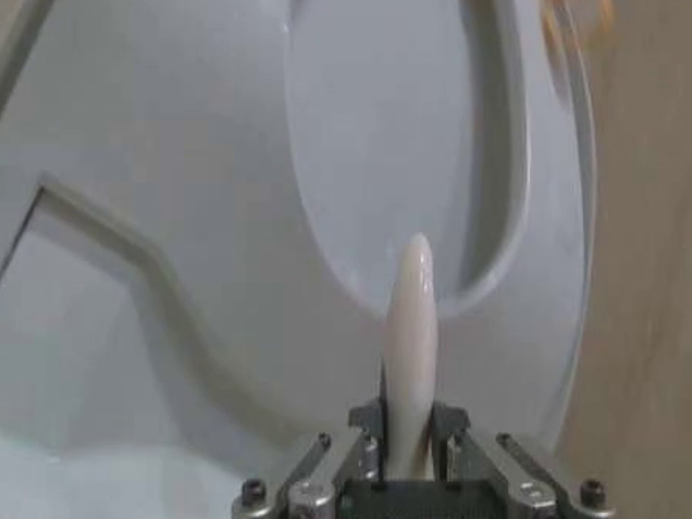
- How far does the camera sit from the spot at pixel (25,111)?
1) 14.3 centimeters
2) 39.2 centimeters
3) 23.7 centimeters
- 3
- Depth ordering question: the spot at pixel (583,391) in front of the spot at pixel (689,381) relative to the camera?
1) Yes
2) No
- 2
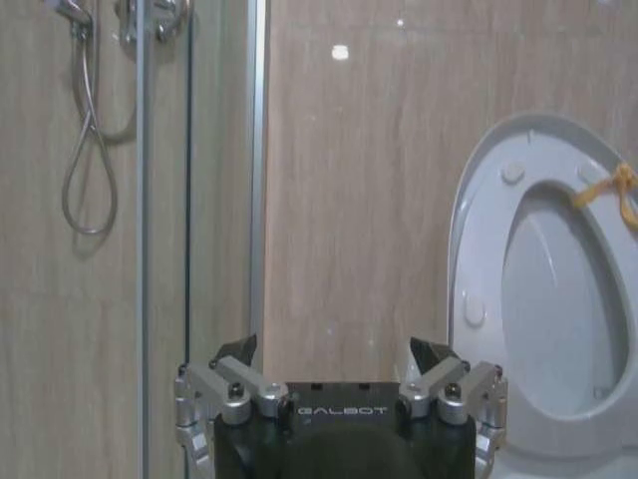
- How far does the camera sit from the spot at pixel (524,425)?
1) 28.5 centimeters
2) 52.5 centimeters
3) 96.9 centimeters
4) 15.5 centimeters
- 2
- Depth ordering question: the spot at pixel (395,282) in front of the spot at pixel (542,206) relative to the camera?
1) No
2) Yes
- 1
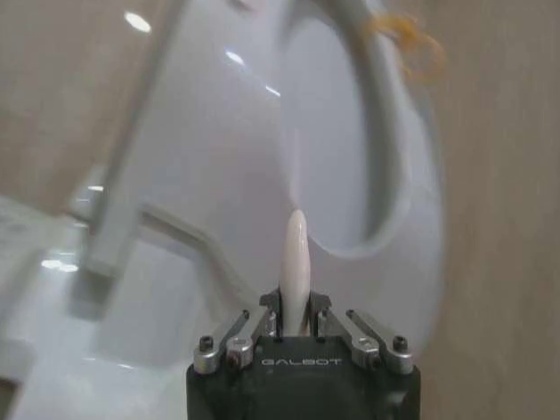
- How far does the camera sit from the spot at pixel (107,223)?
1) 37.3 centimeters
2) 21.0 centimeters
- 2
- Depth ordering question: the spot at pixel (468,92) in front of the spot at pixel (51,375) relative to the camera?
1) No
2) Yes
- 1
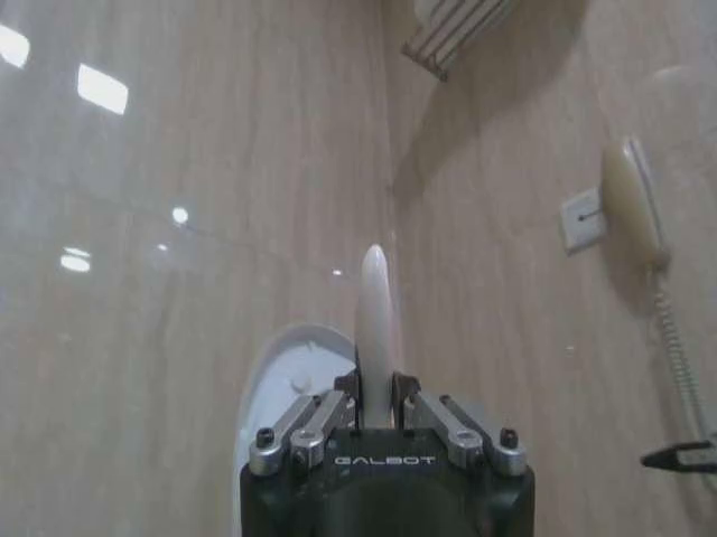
- How far does the camera sit from the spot at pixel (46,422)?
1) 56.7 centimeters
2) 90.5 centimeters
3) 144.4 centimeters
4) 35.5 centimeters
- 1
- Depth ordering question: the spot at pixel (215,356) in front of the spot at pixel (422,47) relative to the camera?
1) Yes
2) No
- 1
